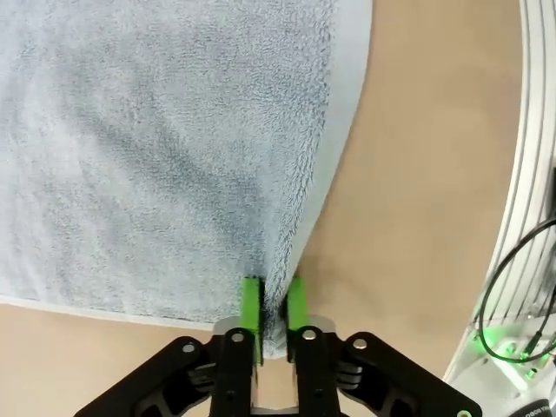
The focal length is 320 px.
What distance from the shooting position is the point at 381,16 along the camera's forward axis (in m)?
0.114

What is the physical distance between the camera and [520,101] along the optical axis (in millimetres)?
124

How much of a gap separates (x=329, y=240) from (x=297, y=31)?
0.094m

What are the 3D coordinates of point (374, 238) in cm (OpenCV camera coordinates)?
(4.7, 1.2, 14.7)

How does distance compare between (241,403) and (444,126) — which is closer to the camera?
(241,403)

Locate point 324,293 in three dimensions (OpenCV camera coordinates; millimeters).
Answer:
(24, 40, 156)

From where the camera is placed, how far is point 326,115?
0.417ft

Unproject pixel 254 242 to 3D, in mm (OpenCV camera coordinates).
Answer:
(-10, 13, 145)

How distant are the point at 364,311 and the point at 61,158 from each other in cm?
17.8

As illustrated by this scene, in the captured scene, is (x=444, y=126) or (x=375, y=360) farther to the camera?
(x=444, y=126)

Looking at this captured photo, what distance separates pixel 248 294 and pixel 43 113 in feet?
0.449

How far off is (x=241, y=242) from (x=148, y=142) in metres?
0.062

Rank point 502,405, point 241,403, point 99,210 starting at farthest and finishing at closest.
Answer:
point 502,405, point 99,210, point 241,403

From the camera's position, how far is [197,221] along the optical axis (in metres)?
0.143

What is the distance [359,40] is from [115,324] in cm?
19.6

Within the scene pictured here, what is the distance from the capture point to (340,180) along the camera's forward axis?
0.138m

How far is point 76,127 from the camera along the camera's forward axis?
0.126 metres

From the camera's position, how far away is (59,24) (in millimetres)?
109

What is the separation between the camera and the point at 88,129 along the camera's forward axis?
0.127 meters

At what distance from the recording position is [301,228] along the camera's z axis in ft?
0.462

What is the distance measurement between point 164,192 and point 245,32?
0.079m

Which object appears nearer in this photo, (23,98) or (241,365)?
(241,365)

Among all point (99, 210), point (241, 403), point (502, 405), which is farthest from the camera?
point (502, 405)
